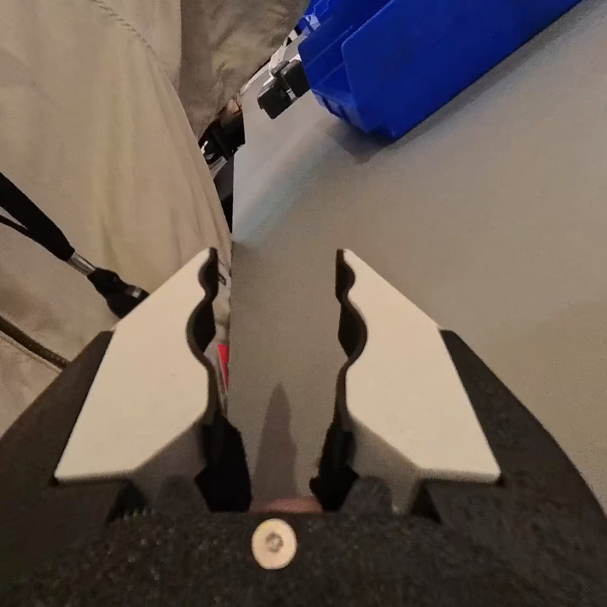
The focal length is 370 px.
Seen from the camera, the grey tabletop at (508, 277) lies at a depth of 192 mm.
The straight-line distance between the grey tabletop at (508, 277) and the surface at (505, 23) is 266 mm.
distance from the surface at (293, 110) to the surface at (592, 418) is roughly 733 mm
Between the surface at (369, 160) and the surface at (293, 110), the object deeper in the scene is the surface at (293, 110).
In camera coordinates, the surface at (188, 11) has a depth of 394 mm.
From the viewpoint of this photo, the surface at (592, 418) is 137 mm away.
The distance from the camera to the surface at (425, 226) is 254 mm.
